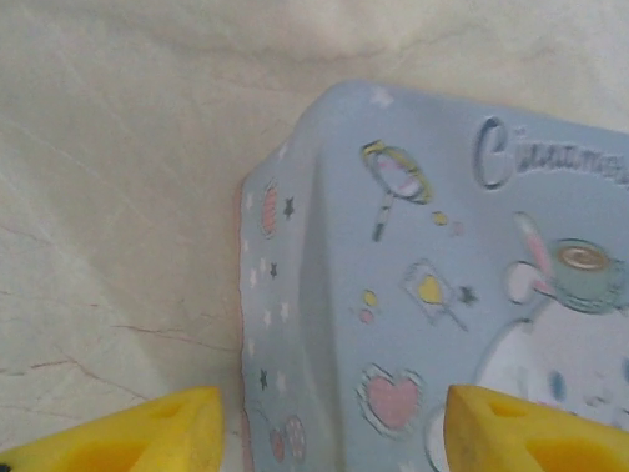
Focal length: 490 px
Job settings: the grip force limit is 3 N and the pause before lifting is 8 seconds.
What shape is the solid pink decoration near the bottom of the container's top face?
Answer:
It is shaped like a heart.
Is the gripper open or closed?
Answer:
It is open.
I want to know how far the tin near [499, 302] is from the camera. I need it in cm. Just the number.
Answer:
13.2
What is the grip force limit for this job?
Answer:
3 N
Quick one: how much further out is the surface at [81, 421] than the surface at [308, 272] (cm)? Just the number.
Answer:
2.5
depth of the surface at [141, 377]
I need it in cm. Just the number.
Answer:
15.8
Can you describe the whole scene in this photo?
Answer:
A pale blue box-like container with raised cartoon decorations rests on a pale, marble-patterned surface with reddish-brown veins. The decorations include a pink heart, stars and a white character with blue eyes. Two yellow gripper fingers reach in from the bottom corners.
